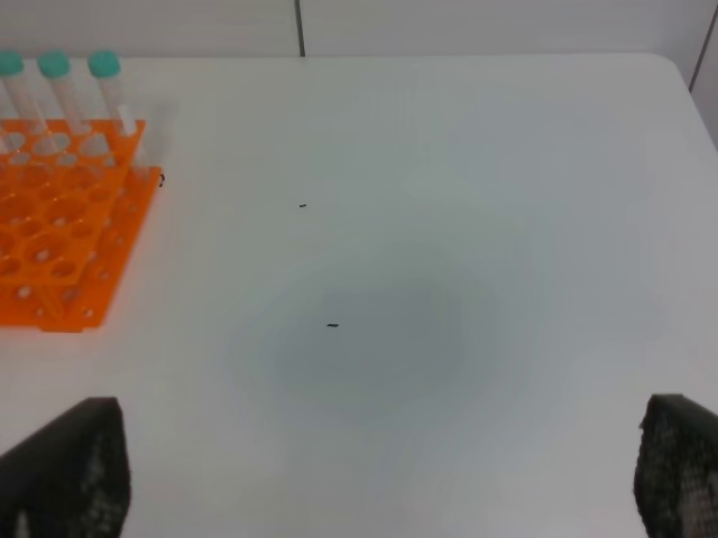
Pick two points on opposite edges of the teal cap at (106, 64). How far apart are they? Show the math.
Actual span ≈ 2.2 cm
Opposite edges: (88, 64), (119, 64)
Span in pixels = 119 - 88 = 31 px
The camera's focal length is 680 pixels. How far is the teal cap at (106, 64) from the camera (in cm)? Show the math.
Depth = focal length × actual span / span in pixels = 680 × 2.2 / 31 = 48.3 cm
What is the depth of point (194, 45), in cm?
70.6
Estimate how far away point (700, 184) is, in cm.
56.4
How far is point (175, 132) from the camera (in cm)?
62.2
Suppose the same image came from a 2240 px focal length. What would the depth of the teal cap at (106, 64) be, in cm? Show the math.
Depth = focal length × actual span / span in pixels = 2240 × 2.2 / 31 = 159.0 cm
